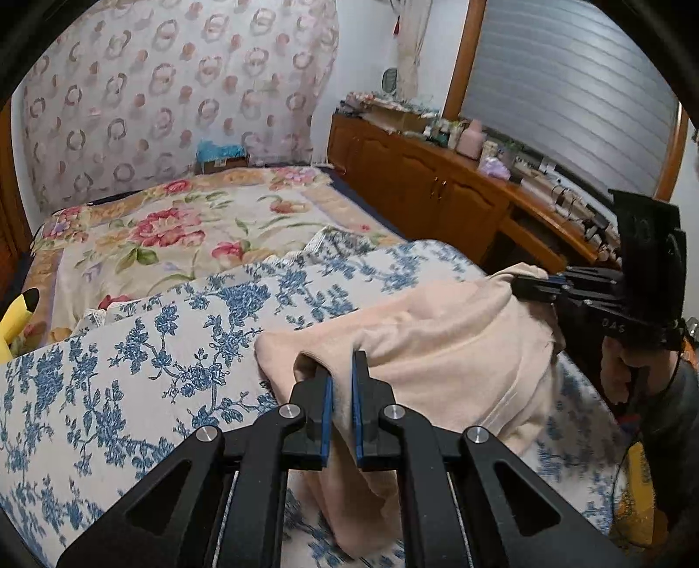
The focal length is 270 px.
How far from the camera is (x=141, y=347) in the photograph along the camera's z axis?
6.72 inches

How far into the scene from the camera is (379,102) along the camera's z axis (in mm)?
1297

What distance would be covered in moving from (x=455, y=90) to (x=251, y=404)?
1927 millimetres

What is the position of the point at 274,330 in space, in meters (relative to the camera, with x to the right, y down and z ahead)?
(-0.056, 0.029, 0.212)

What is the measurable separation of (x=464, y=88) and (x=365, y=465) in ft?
6.461

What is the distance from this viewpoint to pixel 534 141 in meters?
1.050

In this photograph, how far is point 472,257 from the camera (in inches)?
46.62

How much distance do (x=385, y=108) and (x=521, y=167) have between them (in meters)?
0.858

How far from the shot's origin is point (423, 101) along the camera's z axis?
145.5cm

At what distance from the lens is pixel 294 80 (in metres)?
1.363

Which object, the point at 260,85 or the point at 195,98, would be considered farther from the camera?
the point at 260,85

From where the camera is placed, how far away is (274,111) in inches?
57.86

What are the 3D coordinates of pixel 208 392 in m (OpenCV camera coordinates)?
(-0.093, 0.068, 0.162)

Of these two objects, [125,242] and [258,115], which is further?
[258,115]

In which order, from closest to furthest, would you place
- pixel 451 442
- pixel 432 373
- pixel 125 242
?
pixel 451 442 < pixel 432 373 < pixel 125 242

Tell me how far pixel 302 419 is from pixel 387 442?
0.027 m

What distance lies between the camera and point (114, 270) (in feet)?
1.795

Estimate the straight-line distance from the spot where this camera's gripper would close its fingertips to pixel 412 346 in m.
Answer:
0.037

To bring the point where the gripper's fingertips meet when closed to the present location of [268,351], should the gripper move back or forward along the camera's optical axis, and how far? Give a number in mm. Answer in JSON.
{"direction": "forward", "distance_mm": 52}

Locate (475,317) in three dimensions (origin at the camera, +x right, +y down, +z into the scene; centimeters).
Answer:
(8.6, 1.5, 16.1)

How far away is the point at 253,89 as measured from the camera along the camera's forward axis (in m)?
1.299

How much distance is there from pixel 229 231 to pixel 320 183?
1.840 ft

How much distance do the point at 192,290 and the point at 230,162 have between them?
124.8cm

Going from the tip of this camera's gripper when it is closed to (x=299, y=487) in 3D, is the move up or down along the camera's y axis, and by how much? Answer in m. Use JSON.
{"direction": "down", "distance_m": 0.081}

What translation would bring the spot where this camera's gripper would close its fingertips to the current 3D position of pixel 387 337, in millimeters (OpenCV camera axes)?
(23, -12, 6)

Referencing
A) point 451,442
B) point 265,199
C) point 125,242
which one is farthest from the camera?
point 265,199

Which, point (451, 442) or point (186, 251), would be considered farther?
point (186, 251)
